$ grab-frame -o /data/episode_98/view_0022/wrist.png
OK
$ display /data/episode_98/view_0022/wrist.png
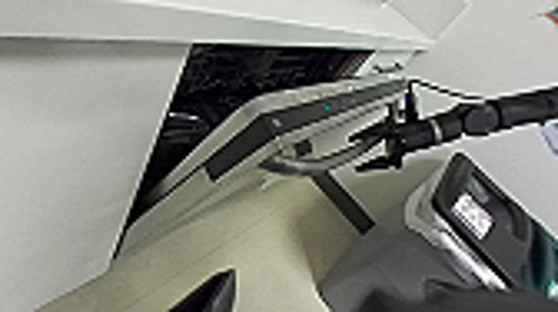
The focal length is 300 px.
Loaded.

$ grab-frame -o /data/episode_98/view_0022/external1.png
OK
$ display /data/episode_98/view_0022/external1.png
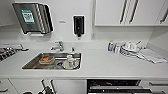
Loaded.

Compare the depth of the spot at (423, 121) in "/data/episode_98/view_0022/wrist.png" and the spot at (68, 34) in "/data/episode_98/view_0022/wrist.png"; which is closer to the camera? The spot at (68, 34) in "/data/episode_98/view_0022/wrist.png"
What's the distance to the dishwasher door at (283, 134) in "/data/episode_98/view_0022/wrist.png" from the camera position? 35.3 cm
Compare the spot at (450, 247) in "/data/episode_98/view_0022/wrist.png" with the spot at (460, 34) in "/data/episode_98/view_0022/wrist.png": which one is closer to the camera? The spot at (450, 247) in "/data/episode_98/view_0022/wrist.png"
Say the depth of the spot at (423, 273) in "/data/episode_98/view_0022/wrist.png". 87.9 cm
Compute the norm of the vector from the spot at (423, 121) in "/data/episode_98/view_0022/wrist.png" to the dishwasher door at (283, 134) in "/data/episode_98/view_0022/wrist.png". 39.2 cm
